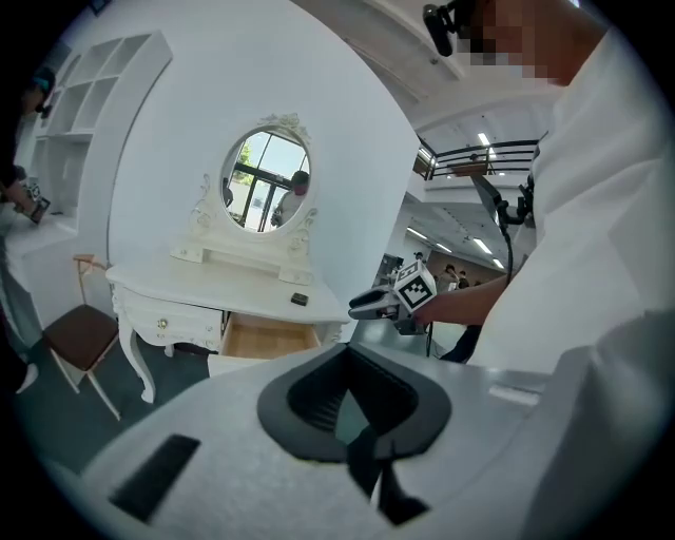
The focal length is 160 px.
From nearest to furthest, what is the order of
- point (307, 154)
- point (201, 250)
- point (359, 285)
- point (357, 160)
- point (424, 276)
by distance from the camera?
1. point (424, 276)
2. point (201, 250)
3. point (307, 154)
4. point (357, 160)
5. point (359, 285)

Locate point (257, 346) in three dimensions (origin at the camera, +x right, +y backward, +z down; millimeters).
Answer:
(-305, -504, 283)

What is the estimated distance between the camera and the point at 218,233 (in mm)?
696

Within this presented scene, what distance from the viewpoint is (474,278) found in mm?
4771

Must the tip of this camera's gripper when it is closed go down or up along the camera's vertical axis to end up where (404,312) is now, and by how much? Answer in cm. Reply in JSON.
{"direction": "down", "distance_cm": 4.2}

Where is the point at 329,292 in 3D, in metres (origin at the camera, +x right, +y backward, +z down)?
(-0.070, -0.904, 0.139)

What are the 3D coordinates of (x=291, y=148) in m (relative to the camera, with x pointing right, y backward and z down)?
(-0.285, -0.752, -0.685)

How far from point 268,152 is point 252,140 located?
0.356 feet

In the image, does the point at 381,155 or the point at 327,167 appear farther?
the point at 381,155

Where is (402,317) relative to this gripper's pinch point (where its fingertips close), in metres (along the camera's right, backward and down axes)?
(0.126, -0.220, 0.056)

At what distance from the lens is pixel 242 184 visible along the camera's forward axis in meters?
0.71

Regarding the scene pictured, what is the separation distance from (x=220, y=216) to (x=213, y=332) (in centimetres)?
57.3

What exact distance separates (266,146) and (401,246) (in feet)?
17.78

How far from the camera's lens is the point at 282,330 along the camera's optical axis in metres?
0.63

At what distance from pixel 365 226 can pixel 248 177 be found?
0.81m

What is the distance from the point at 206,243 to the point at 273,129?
700mm

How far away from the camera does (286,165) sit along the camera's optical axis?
77.8cm

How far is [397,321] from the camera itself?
0.35 m

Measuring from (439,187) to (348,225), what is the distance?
10.691 ft

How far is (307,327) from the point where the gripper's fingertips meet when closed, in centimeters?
59.3

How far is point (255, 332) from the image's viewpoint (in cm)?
56.1

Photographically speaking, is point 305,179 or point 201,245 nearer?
point 201,245

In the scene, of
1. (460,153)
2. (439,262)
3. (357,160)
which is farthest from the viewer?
(439,262)

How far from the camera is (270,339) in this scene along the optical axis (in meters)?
0.57

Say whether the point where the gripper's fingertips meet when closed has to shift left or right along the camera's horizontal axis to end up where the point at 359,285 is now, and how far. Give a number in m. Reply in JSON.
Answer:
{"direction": "right", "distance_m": 0.130}

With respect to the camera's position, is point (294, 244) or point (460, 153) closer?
point (294, 244)

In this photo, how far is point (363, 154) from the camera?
3.061 ft
